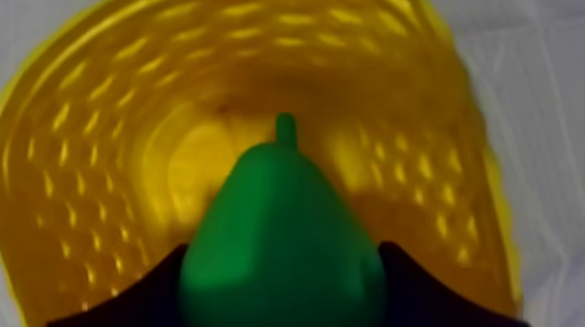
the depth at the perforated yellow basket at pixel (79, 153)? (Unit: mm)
154 millimeters
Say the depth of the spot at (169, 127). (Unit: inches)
8.1 inches
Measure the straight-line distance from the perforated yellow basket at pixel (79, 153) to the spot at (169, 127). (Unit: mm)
60 millimeters
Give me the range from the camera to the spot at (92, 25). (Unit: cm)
11.8 centimeters
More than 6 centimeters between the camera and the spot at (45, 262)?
Yes
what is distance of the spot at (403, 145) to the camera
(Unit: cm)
17.4 centimeters
